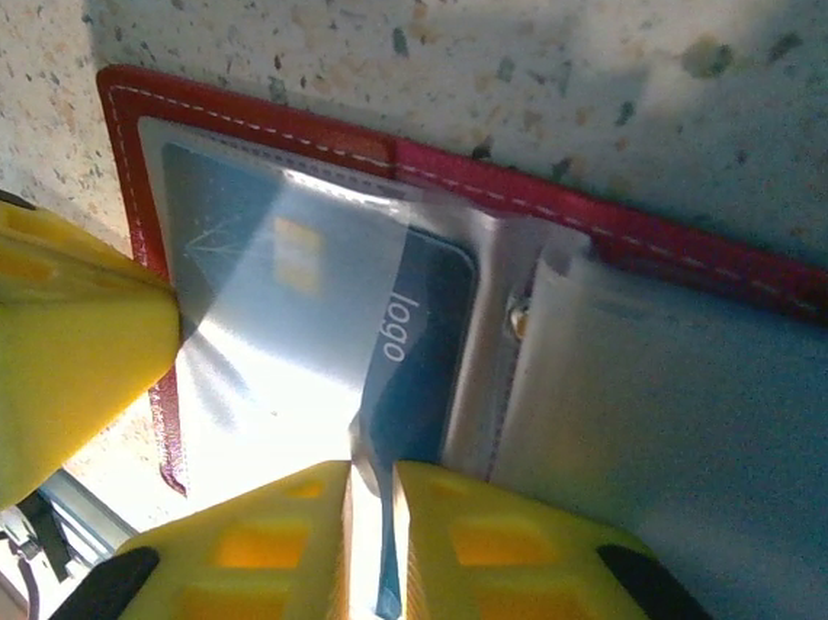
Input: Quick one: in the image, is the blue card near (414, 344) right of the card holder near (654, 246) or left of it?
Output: Left
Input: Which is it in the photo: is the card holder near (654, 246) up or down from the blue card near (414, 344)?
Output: Up
